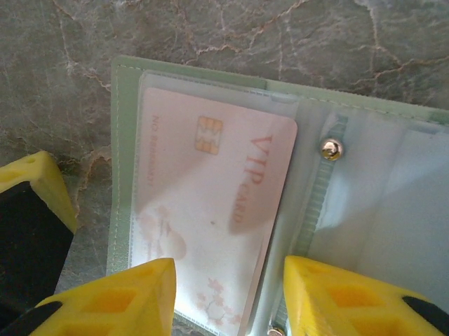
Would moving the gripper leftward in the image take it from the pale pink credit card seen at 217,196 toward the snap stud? No.
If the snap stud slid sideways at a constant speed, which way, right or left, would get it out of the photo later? Left.
